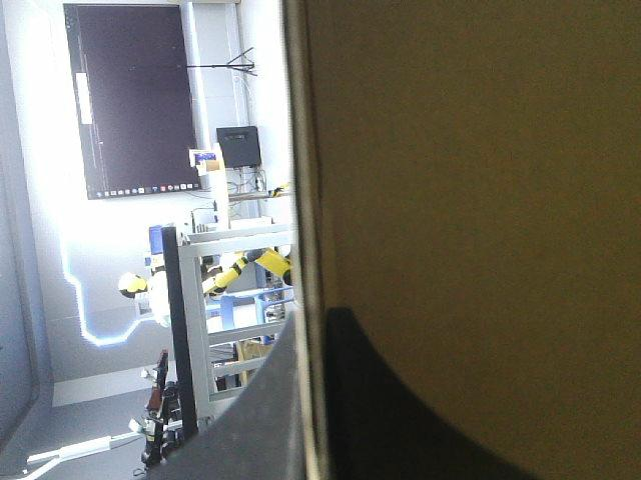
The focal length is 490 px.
What's the camera depth reading for the surface at column 203, row 190? Answer in a sentence.
Answer:
Along the camera's viewing axis, the surface at column 203, row 190 is 553 centimetres out.
distance from camera to the surface at column 144, row 154? Answer in a sentence.
Answer:
Seen from the camera, the surface at column 144, row 154 lies at a depth of 535 centimetres.
What's the depth to the surface at column 58, row 282? Answer in a sentence.
Answer:
The range from the camera to the surface at column 58, row 282 is 538 centimetres.
Under 320 centimetres from the camera, the surface at column 202, row 221?
Answer:
No.
Please determine how far apart the surface at column 37, row 153 and the surface at column 159, row 458 are. Answer in a sentence.
Answer:
The surface at column 37, row 153 and the surface at column 159, row 458 are 421 centimetres apart.
